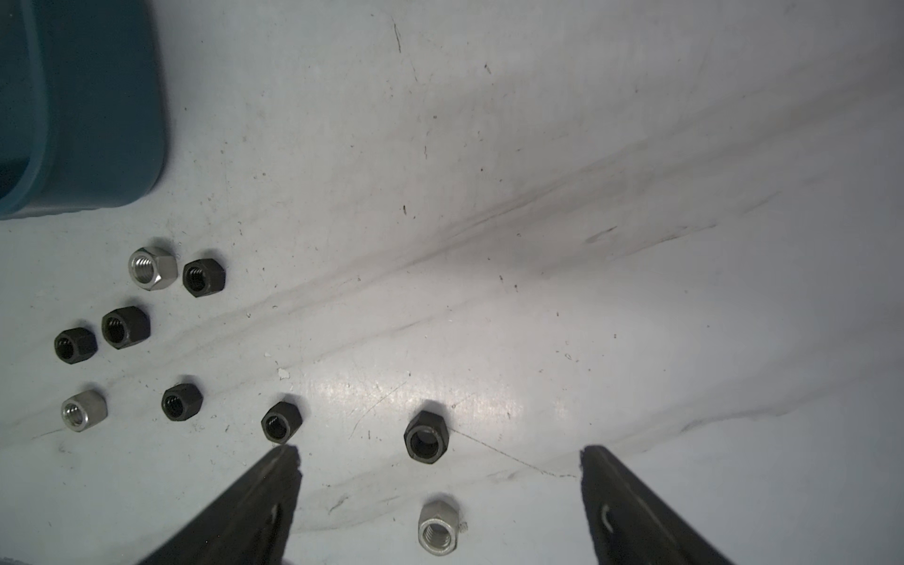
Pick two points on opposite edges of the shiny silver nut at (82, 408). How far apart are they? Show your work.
Real size ≈ 2.3 cm
Endpoints: (76, 395), (91, 426)
Size in pixels = √((91 − 76)² + (426 − 395)²) = 34 px
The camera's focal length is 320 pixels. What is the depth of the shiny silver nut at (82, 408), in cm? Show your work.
Depth = focal length × real size ÷ size in pixels = 320 × 2.3 ÷ 34 = 21.6 cm
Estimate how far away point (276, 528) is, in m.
0.084
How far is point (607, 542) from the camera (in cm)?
8.5
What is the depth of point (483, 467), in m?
0.191
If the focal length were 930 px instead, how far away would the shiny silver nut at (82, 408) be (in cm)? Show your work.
Depth = focal length × real size ÷ size in pixels = 930 × 2.3 ÷ 34 = 62.9 cm
